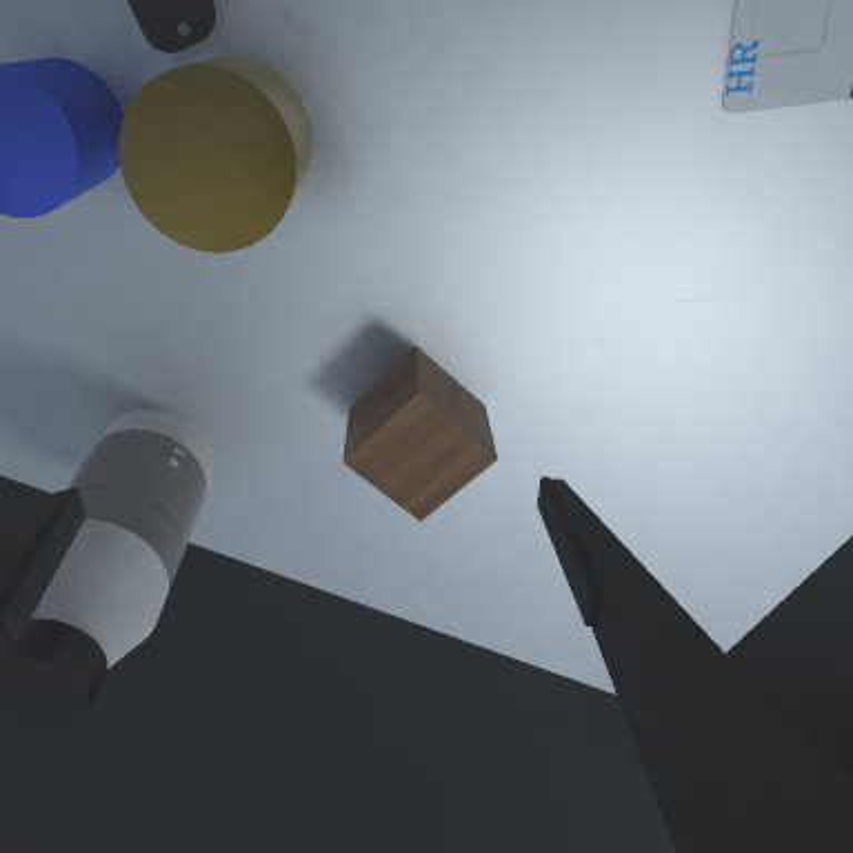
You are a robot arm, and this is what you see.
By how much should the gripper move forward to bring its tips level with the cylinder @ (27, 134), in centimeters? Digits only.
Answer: 8.0
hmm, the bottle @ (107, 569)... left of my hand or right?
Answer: left
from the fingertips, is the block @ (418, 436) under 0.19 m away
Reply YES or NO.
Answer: YES
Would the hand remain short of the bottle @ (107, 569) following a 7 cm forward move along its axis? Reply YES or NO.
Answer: NO
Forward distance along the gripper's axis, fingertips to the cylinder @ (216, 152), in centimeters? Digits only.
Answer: 7.7
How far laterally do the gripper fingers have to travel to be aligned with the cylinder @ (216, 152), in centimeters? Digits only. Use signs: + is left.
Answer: 2.6
